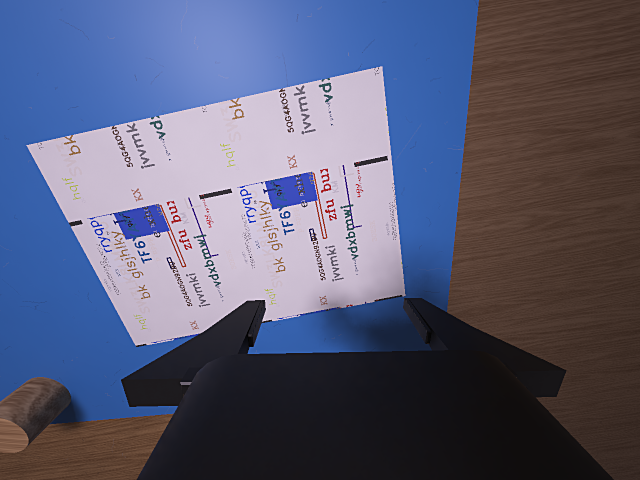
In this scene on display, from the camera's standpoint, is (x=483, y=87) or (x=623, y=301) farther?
(x=623, y=301)

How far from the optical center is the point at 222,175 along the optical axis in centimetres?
21.0

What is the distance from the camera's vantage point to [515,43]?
2.927 ft

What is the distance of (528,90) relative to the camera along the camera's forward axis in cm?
94.2

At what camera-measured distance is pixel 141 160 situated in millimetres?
204

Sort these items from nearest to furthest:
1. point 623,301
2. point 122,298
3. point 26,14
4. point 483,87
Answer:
point 26,14
point 122,298
point 483,87
point 623,301

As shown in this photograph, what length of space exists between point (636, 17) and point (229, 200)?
1.61 m

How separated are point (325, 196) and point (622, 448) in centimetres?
288.4

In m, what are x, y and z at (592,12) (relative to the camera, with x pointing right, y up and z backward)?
(0.988, 0.825, -0.870)

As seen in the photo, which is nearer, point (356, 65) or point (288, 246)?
point (356, 65)

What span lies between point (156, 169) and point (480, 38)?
1.21m

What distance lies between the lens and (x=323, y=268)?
0.789 feet

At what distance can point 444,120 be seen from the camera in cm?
20.2

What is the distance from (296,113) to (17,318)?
35.0 cm

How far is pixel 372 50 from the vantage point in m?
0.18

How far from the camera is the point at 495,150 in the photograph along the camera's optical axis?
3.305ft

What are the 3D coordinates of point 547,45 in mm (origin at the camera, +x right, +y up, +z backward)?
(851, 727, -897)
